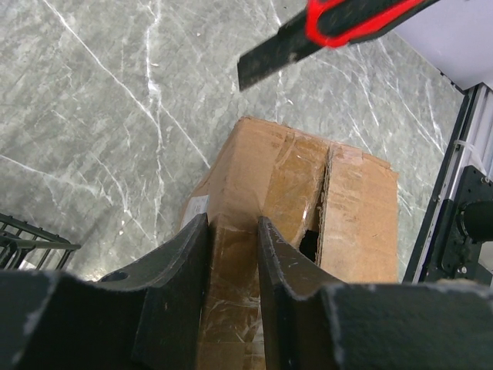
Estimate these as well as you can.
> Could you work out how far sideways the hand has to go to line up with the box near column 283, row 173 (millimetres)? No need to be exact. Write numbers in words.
right by twenty-five millimetres
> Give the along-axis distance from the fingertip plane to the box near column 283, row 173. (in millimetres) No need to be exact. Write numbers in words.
twenty-one millimetres
